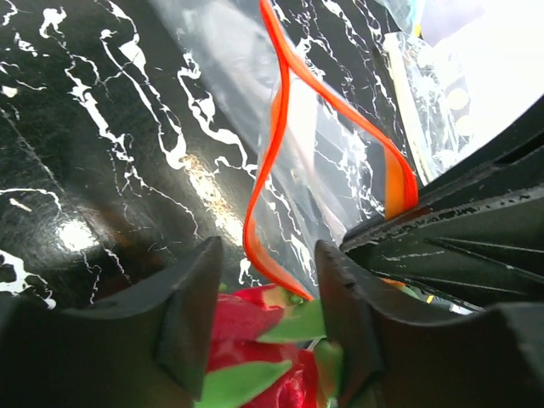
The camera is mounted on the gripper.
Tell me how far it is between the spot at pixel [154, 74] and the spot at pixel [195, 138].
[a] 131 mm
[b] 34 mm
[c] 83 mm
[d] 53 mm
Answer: d
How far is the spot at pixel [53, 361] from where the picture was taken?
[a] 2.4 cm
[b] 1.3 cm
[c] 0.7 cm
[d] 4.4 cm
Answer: d
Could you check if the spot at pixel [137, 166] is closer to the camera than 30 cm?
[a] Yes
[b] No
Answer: a
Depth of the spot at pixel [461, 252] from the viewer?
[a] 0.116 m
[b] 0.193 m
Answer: a
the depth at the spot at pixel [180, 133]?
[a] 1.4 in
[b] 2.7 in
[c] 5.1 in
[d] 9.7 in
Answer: d
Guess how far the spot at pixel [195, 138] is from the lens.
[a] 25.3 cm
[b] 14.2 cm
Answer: a
